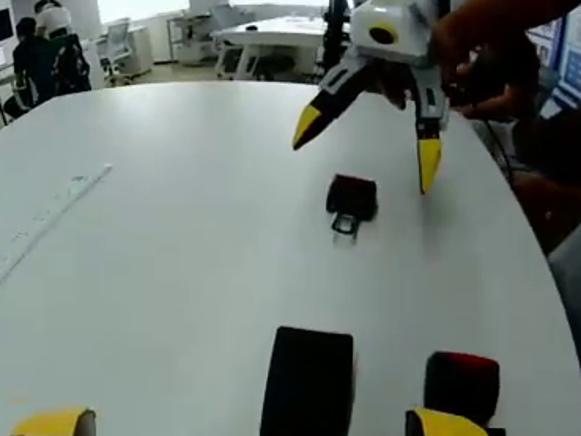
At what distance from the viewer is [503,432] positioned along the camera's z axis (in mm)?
128

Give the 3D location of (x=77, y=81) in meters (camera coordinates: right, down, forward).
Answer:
(-1.576, -1.111, 2.026)

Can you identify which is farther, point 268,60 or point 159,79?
point 159,79

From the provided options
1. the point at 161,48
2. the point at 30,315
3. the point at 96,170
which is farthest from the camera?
the point at 161,48

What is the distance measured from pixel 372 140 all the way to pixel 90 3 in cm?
530.5

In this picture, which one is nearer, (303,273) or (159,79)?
(303,273)

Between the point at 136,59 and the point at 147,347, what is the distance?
168.23 inches

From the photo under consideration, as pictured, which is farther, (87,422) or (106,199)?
(106,199)

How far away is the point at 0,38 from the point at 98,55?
117.1 cm

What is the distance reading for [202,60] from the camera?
3.793 m

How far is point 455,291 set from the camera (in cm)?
25.2

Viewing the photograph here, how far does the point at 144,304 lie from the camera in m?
0.231

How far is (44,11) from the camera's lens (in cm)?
188.1

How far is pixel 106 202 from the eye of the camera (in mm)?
335

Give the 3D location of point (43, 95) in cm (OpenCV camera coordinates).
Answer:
(-177.1, -97.8, 184.5)

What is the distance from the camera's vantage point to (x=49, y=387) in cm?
16.4

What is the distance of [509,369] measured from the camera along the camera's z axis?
0.636 feet

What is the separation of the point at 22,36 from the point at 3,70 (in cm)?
107.6

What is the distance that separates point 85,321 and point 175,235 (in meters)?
0.115

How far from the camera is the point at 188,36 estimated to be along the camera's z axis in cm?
366.4

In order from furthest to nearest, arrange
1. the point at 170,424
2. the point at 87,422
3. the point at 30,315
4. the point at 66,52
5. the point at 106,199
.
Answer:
the point at 66,52 > the point at 106,199 > the point at 30,315 > the point at 170,424 > the point at 87,422

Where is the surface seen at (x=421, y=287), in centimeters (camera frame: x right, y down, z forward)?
(10.9, 5.4, 25.6)

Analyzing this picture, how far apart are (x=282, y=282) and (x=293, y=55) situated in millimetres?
2368
